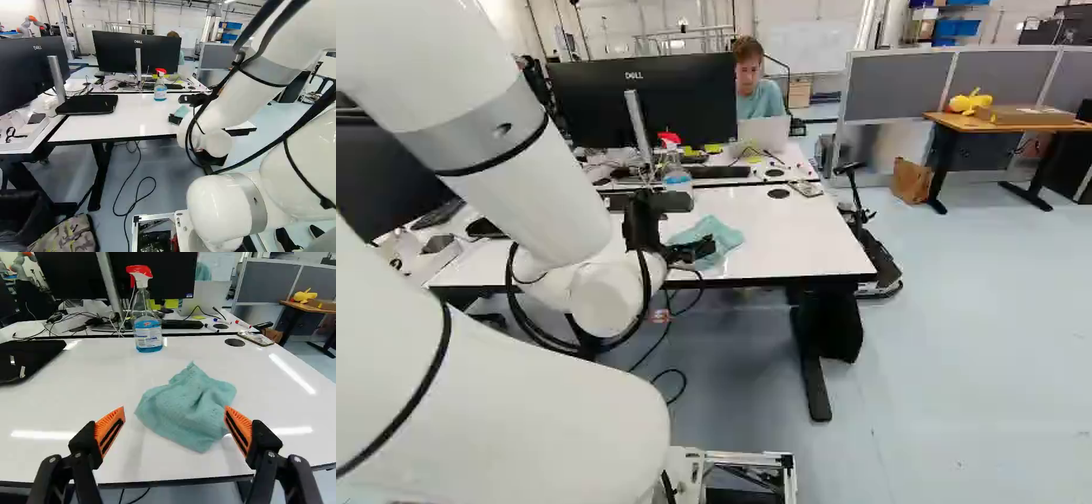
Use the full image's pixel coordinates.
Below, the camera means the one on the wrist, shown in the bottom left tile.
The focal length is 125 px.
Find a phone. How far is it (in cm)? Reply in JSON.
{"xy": [255, 338], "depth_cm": 60.3}
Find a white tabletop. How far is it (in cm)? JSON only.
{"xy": [68, 394], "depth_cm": 32.1}
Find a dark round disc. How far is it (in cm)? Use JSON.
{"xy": [235, 342], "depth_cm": 58.0}
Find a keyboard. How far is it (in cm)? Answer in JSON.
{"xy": [181, 324], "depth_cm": 70.1}
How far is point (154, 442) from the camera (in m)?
0.230
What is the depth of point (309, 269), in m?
1.423
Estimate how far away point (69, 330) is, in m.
0.647
